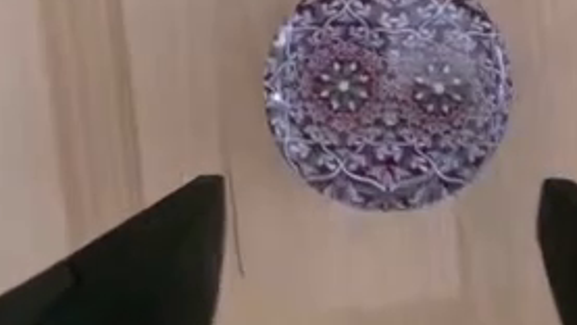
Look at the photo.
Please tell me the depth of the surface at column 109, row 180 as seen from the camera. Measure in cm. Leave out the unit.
20.4

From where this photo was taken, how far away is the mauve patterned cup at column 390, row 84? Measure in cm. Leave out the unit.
16.0

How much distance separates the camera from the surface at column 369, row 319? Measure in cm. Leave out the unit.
21.0

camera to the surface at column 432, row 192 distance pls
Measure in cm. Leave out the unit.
16.6

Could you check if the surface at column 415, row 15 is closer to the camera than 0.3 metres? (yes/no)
yes

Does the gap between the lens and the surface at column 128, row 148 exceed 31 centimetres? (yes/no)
no

